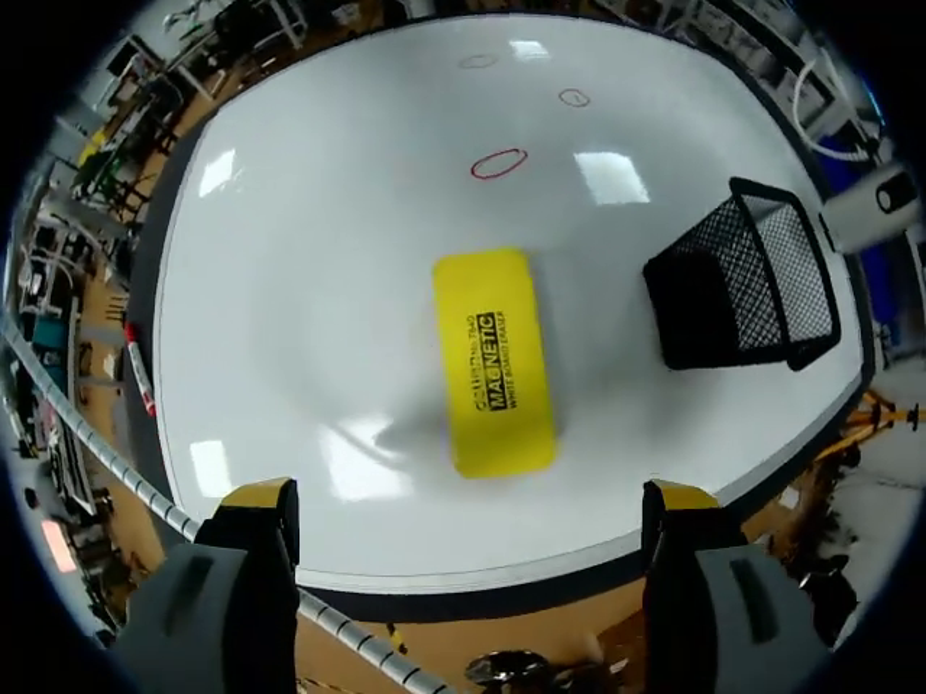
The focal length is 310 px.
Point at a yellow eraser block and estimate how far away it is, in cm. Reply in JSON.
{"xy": [502, 434], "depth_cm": 13.9}
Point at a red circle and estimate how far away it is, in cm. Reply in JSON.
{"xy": [523, 152], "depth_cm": 18.0}
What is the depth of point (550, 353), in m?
0.17
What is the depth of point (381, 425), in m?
0.17
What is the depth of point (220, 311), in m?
0.18
